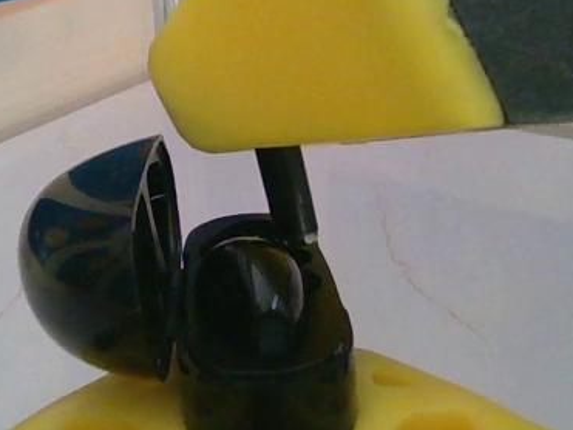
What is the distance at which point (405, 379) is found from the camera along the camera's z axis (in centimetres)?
7.8

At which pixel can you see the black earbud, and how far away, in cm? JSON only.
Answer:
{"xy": [292, 195], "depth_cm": 8.1}

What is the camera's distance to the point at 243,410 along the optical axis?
6.4 cm

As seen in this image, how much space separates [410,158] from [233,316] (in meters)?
0.509

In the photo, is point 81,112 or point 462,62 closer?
point 462,62

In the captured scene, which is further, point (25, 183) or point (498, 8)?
point (25, 183)

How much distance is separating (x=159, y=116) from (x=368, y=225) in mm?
301

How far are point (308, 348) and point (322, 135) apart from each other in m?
0.022

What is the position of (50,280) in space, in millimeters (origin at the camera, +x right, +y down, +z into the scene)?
(-25, 7, 63)

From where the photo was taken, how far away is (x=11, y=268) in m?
0.411

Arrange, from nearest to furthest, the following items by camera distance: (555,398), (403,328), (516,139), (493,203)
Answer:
(555,398) < (403,328) < (493,203) < (516,139)

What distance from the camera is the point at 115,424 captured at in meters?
0.070

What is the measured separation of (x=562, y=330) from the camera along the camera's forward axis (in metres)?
0.357

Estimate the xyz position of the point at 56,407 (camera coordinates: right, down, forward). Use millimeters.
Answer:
(-27, 22, 72)

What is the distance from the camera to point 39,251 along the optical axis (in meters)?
0.065

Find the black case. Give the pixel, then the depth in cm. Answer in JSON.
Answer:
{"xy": [263, 409], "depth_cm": 6.3}

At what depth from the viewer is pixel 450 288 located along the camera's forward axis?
39.1 centimetres

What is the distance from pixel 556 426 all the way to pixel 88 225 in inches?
11.63

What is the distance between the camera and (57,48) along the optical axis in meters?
0.674
